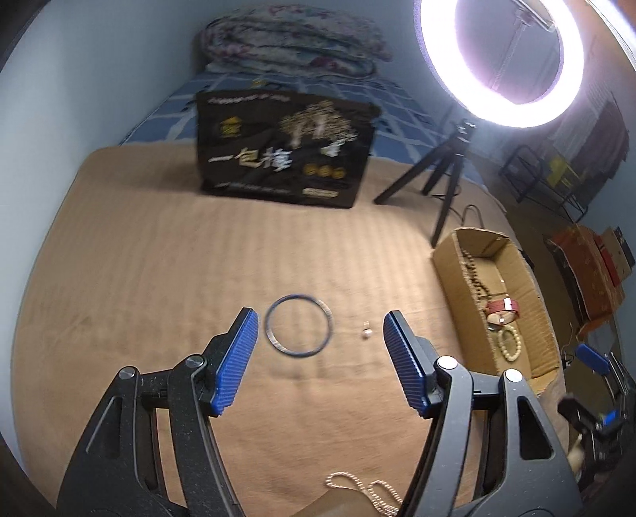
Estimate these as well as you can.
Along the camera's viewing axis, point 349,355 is 0.243 metres out.
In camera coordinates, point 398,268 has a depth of 0.326 metres.
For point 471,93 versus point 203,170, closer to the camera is point 471,93.
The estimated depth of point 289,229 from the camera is 0.325 metres.
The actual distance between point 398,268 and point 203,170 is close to 0.304 metres.
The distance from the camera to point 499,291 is 0.335 metres.
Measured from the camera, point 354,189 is 0.348 metres away.
